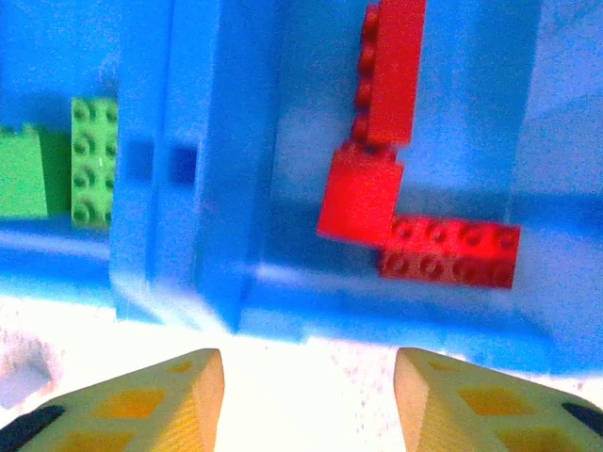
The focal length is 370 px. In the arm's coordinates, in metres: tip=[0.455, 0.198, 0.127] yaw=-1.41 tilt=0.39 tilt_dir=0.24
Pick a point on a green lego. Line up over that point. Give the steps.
Green lego: at (92, 115)
Spot straight below the gripper: (312, 299)
Error right in the picture ≈ -0.107 m
Error up in the picture ≈ 0.086 m
Picture right, in the arm's axes = (cos(yaw), sin(yaw)) = (cos(-1.41), sin(-1.41)) = (0.160, -0.987)
Picture up, in the arm's axes = (-sin(yaw), cos(yaw)) = (0.987, 0.160)
Move = error right · picture right + error up · picture up = -0.107 · (0.160, -0.987) + 0.086 · (0.987, 0.160) = (0.068, 0.119) m
New position = tip + move = (0.455, 0.198) + (0.068, 0.119) = (0.523, 0.317) m
Length of the move = √(0.068² + 0.119²) = 0.137 m
Already lined up (within 0.02 m)? 0.137 ≥ 0.02, so no
